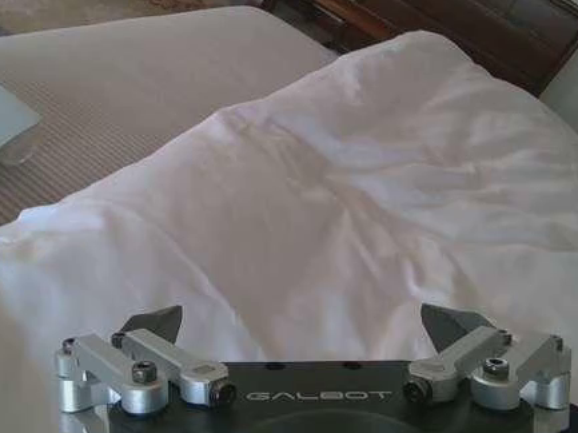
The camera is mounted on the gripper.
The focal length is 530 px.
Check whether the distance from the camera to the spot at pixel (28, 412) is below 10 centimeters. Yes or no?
no

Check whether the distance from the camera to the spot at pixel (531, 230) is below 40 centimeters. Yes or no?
no

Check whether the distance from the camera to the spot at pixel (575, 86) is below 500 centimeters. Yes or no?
yes

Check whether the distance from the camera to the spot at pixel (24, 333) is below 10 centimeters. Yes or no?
no

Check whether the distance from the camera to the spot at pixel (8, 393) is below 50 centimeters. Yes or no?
yes

